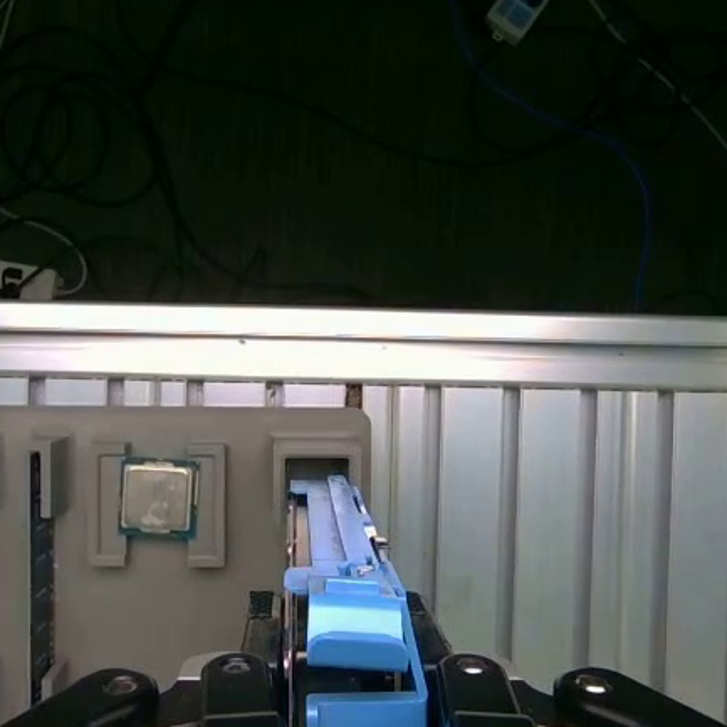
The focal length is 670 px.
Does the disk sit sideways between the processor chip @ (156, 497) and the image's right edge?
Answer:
yes
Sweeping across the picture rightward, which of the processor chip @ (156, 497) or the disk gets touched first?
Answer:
the processor chip
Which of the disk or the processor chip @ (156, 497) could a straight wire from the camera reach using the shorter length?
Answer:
the disk
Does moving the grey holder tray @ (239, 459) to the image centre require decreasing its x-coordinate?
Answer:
no
